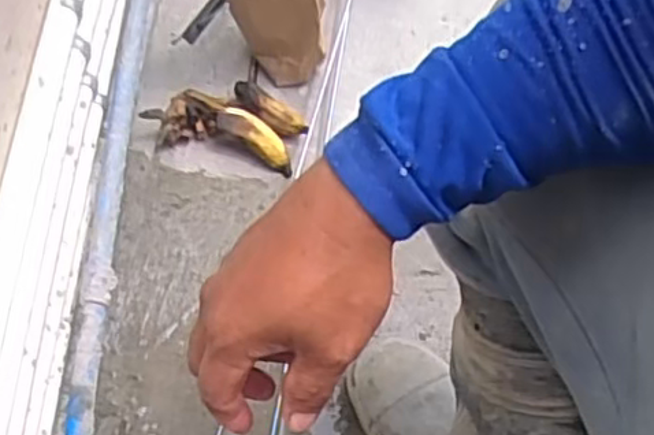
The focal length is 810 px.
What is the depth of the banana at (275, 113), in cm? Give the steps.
Opposite edges: (234, 84), (304, 133)
True size ≈ 9.8 cm
Size in the image = √((304 - 234)² + (133 - 84)²) = 85 px
Distance = focal length × true size / size in the image = 810 × 9.8 / 85 = 93.4 cm
